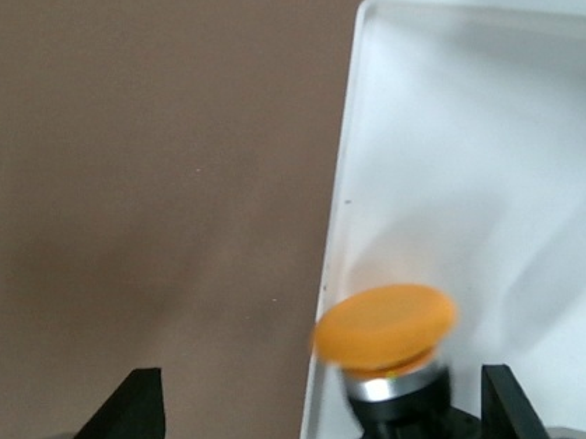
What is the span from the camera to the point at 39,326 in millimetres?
446

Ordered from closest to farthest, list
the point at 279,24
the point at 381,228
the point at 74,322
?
the point at 381,228 → the point at 279,24 → the point at 74,322

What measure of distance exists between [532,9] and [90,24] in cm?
33.1

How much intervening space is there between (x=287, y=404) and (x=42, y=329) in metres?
0.197

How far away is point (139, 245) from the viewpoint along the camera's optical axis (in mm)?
412

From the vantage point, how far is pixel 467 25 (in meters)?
0.130

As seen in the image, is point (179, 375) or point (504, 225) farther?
point (179, 375)

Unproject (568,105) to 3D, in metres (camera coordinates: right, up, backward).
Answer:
(0.082, 0.034, -0.151)

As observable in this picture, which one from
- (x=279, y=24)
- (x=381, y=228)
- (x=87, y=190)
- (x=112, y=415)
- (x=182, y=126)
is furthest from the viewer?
(x=87, y=190)

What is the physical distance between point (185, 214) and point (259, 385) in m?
0.148

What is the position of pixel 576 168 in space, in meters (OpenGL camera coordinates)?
(0.089, 0.016, -0.160)

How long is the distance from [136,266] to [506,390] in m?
0.333

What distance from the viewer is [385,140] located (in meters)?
0.160

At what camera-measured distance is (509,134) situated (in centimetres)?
16.0

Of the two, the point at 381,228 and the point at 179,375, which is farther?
the point at 179,375

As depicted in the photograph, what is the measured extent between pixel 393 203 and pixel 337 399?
66 mm

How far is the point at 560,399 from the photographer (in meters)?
0.190

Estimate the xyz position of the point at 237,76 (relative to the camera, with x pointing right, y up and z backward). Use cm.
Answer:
(-3.7, 9.6, -36.2)

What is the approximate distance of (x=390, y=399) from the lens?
156 millimetres

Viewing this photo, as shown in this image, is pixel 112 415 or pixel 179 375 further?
pixel 179 375

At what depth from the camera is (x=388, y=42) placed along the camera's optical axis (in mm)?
143

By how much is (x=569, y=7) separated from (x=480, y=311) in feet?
0.378

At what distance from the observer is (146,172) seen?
39.3 cm
